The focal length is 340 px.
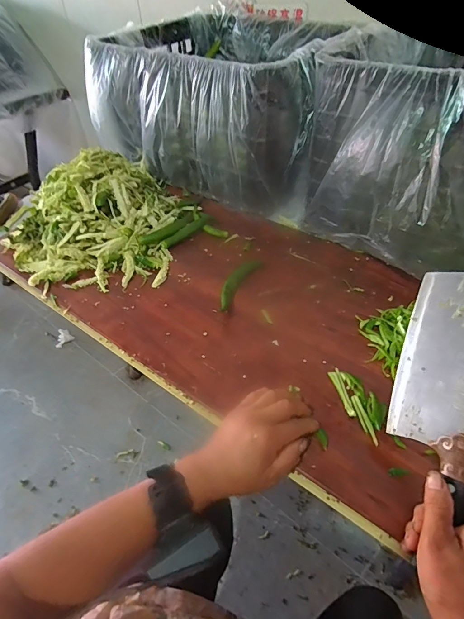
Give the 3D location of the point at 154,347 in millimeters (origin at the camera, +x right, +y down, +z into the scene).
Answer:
(-112, 55, 496)

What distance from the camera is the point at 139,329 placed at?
520mm

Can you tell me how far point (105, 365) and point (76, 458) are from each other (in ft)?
1.119

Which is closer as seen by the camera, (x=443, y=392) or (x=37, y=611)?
(x=37, y=611)

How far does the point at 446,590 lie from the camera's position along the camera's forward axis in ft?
0.851

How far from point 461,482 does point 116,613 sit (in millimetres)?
390

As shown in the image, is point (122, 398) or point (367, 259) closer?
point (367, 259)

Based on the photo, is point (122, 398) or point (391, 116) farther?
point (122, 398)

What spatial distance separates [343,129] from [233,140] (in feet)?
0.631

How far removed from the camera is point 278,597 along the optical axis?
2.870ft

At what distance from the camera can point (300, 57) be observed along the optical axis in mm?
550

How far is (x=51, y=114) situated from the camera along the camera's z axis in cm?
148.9

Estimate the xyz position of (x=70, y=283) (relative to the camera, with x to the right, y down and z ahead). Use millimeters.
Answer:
(-280, -45, 594)

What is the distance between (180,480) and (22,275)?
483 millimetres

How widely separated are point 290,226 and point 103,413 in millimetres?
950

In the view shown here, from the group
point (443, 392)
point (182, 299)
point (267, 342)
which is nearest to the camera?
point (443, 392)

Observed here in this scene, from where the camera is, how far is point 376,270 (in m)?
0.581

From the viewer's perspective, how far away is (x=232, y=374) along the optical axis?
46.6 cm

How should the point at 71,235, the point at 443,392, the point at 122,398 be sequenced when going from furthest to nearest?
the point at 122,398 → the point at 71,235 → the point at 443,392

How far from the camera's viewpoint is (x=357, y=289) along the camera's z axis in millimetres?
556

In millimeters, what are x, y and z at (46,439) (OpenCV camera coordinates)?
(-634, 444, 1168)

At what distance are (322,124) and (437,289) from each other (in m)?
0.312

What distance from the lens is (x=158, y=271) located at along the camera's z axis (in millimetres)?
598
